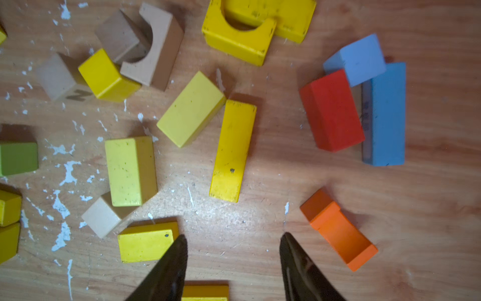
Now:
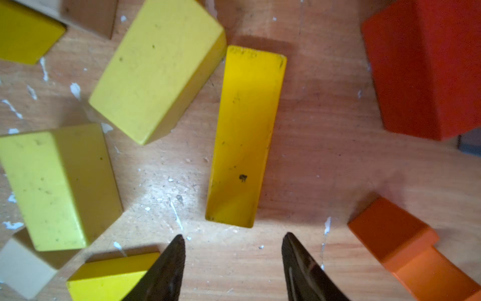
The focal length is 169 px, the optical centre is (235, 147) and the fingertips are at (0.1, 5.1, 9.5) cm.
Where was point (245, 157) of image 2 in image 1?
[233, 158]
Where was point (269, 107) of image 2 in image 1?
[247, 132]
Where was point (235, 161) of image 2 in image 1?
[228, 160]
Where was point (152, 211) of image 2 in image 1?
[176, 192]
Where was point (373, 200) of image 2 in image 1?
[315, 192]
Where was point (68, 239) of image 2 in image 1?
[132, 198]
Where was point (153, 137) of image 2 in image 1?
[185, 144]
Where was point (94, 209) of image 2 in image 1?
[146, 185]
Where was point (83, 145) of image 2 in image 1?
[144, 147]
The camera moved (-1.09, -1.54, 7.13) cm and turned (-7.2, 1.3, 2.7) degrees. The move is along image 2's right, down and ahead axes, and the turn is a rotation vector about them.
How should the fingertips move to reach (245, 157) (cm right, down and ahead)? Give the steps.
Match in image 1: (233, 158)
Lens distortion: small
With the camera's turn undone = (233, 158) rotated by (7.2, -1.3, -2.7) degrees = (229, 137)
Parallax in y = 137 - 157 = -20 px
Pixels from centre = 137 - 147 = -10 px
Depth = (focal length · move down - pixels from centre · move ahead) / parallax = (169 · (-1.54) - (-10) · 7.13) / (-20) = (-260.26 - (-71.3)) / (-20) = -188.96 / (-20) = 9.4 cm
Right of the camera = (x - centre x) · depth / focal length = (245 - 235) · 9.4 / 169 = 0.6 cm
Down from the camera = (y - centre y) · depth / focal length = (157 - 147) · 9.4 / 169 = 0.6 cm
Offset = (right, down, depth) - fingertips = (0.6, 0.6, 9.4) - (0.1, 5.1, 9.5) = (0.5, -4.5, -0.1) cm
If I closed now, would that point be between the fingertips? no
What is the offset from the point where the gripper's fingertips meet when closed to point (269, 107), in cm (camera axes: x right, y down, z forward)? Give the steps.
Match in image 1: (247, 132)
Lens distortion: small
With the camera's turn undone = (247, 132) rotated by (7.2, -1.3, -2.7) degrees = (242, 110)
Parallax in x = 242 - 269 = -27 px
Pixels from centre = 242 - 235 = 7 px
Depth = (focal length · move right - pixels from centre · move ahead) / parallax = (169 · (-1.09) - 7 · 7.13) / (-27) = (-184.21 - 49.91) / (-27) = -234.12 / (-27) = 8.7 cm
Right of the camera ≈ 1.7 cm
Down from the camera ≈ -1.9 cm
Offset = (right, down, depth) - fingertips = (1.7, -1.9, 8.7) - (0.1, 5.1, 9.5) = (1.6, -7.0, -0.8) cm
If I closed now, would that point be between the fingertips? no
